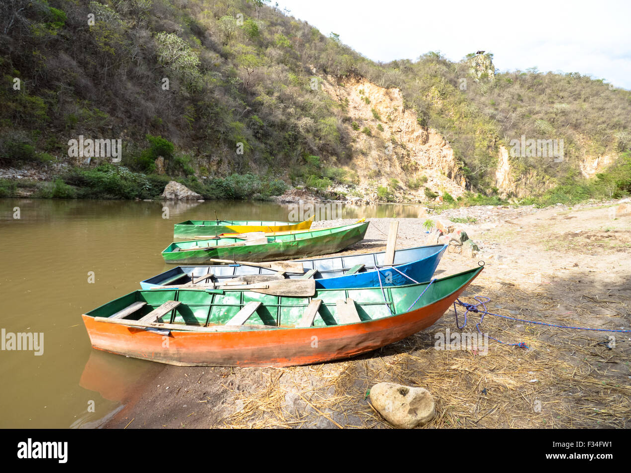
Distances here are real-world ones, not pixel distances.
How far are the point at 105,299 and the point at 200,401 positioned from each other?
4.03 meters

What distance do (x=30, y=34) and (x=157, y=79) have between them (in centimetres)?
883

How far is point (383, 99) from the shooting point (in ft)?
145

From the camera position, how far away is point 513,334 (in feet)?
15.4

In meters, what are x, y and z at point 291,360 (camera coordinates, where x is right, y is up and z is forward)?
(-0.31, -1.61, 3.95)

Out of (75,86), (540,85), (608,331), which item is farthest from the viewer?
(540,85)

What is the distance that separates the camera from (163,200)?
76.4ft

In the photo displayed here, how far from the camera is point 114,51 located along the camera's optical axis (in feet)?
83.8

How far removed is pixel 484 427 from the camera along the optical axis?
9.86 ft

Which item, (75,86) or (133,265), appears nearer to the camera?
(133,265)

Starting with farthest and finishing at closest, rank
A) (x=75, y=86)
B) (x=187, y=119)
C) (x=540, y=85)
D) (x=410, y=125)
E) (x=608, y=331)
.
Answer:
1. (x=540, y=85)
2. (x=410, y=125)
3. (x=187, y=119)
4. (x=75, y=86)
5. (x=608, y=331)

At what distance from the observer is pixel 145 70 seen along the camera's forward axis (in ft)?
90.4

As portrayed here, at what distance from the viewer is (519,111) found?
5204cm

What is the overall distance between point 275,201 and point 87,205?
15.1 metres

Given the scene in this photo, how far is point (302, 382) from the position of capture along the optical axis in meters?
3.76

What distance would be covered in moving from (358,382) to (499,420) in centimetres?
148

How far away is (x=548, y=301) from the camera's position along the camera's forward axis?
5705 millimetres

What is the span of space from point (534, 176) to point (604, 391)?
5292 cm

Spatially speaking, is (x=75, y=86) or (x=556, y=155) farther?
(x=556, y=155)

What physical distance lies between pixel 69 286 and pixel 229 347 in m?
5.23

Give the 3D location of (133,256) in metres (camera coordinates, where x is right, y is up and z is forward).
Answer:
(-5.57, -0.60, 9.27)

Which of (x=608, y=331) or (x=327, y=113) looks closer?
(x=608, y=331)

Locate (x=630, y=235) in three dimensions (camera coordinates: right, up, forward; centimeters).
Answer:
(950, 2, 915)
